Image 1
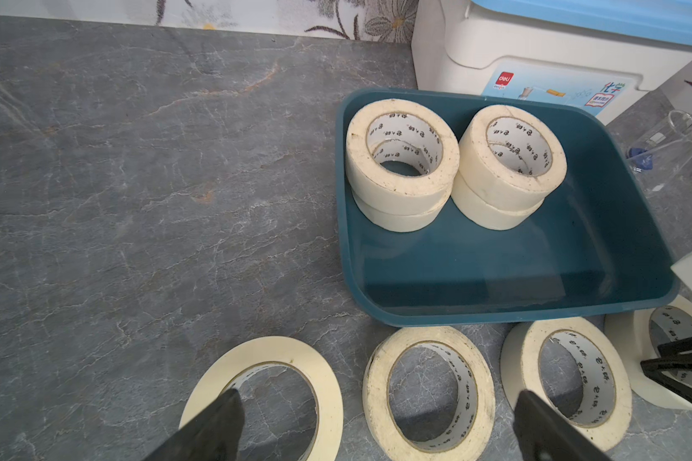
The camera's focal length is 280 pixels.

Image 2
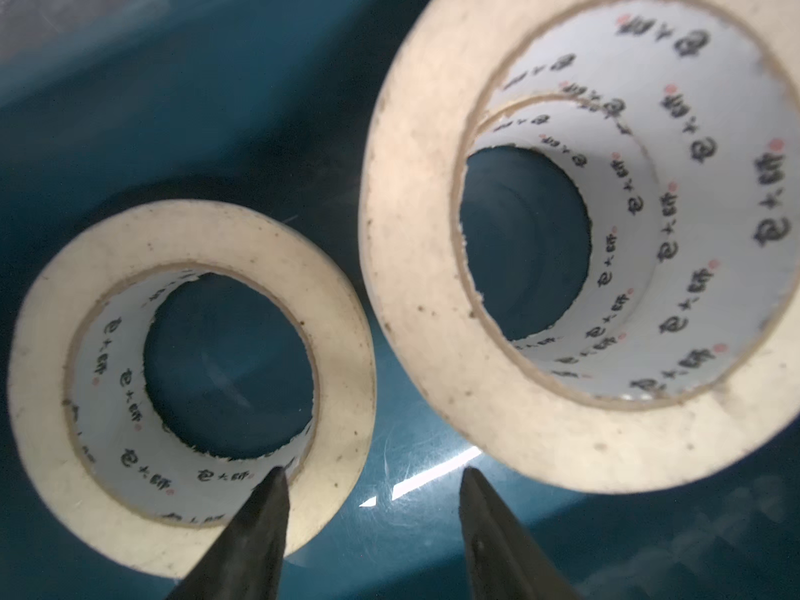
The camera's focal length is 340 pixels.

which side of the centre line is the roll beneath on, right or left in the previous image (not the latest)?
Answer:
right
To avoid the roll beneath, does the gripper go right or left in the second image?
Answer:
right
